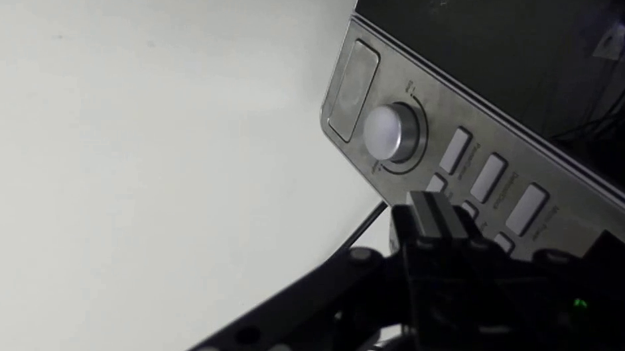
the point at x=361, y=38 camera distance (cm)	26.5
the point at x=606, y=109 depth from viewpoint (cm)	15.7
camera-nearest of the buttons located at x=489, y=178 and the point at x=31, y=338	buttons located at x=489, y=178
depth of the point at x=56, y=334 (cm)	33.9
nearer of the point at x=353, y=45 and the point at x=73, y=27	point at x=73, y=27
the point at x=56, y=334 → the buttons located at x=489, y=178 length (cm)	31.8
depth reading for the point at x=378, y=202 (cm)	43.2
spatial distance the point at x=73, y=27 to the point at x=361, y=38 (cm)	15.0
